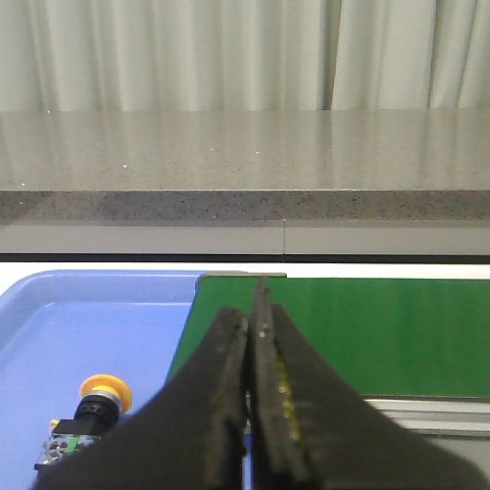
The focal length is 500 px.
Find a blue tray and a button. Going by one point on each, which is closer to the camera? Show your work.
Blue tray: pixel (13, 337), depth ≈ 48.0 cm
Button: pixel (90, 408), depth ≈ 34.6 cm
Comparison: 34.6 < 48.0
Closer to the camera: button
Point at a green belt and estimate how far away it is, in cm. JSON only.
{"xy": [411, 327], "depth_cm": 36.2}
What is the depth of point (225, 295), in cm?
41.3
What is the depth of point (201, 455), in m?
0.061
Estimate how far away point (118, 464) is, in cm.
5.9
